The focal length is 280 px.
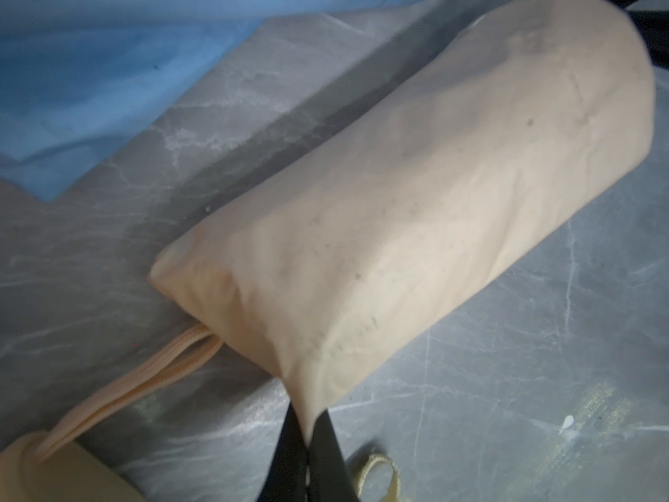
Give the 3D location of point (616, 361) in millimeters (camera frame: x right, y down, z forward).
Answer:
(171, 63, 191)

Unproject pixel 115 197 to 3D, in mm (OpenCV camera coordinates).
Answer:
(-73, -17, 87)

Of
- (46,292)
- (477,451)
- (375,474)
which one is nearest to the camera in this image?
(46,292)

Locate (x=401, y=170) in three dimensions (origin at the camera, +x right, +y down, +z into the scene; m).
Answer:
(0.019, -0.022, 0.084)

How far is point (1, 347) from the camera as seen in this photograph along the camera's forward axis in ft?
0.26

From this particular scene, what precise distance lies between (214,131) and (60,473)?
0.355 feet

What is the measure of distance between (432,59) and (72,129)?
132 mm

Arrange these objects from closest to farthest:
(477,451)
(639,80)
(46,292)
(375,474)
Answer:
(46,292), (639,80), (375,474), (477,451)

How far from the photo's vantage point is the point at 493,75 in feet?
0.31

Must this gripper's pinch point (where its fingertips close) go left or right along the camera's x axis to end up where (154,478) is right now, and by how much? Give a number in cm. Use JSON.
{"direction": "left", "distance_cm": 5.7}

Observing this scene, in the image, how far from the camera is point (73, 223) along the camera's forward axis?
83 millimetres

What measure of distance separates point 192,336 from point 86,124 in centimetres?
6.3

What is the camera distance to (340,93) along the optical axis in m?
0.11

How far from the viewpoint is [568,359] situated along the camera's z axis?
0.17 m

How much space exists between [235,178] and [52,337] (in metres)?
0.08

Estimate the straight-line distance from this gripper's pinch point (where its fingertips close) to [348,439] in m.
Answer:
0.04

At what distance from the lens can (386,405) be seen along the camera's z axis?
0.435 feet

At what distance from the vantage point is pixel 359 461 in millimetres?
130

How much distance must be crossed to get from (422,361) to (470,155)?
9.1cm

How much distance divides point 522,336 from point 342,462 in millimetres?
134

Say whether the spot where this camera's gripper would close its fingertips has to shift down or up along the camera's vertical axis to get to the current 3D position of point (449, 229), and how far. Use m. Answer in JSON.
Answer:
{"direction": "up", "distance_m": 0.055}

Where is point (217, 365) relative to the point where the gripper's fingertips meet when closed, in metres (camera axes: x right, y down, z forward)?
(-0.036, -0.008, 0.008)

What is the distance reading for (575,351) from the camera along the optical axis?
0.579 ft

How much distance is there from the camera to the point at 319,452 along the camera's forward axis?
0.07 meters

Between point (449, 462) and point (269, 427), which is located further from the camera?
point (449, 462)

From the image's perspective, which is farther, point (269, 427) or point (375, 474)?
point (375, 474)

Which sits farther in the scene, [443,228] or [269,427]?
[269,427]
